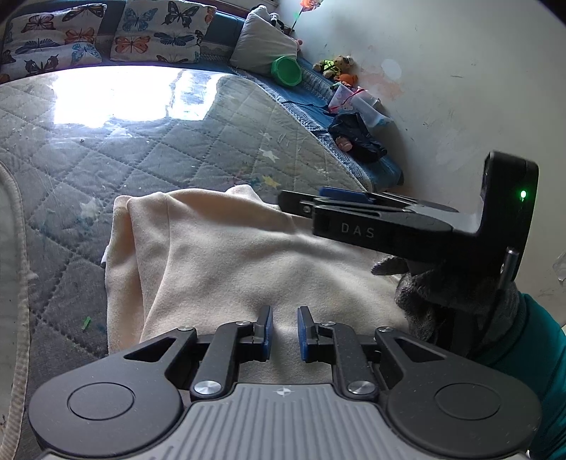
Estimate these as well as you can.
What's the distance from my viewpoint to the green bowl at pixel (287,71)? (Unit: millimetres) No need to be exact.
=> 1640 mm
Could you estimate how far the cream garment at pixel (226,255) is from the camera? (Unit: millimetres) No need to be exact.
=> 177 mm
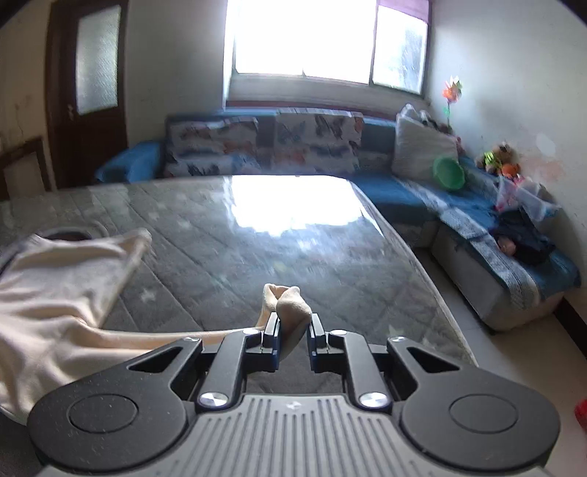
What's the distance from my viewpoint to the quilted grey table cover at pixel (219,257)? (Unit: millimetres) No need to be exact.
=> 354 mm
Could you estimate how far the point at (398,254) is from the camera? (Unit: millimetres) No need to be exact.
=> 385 mm
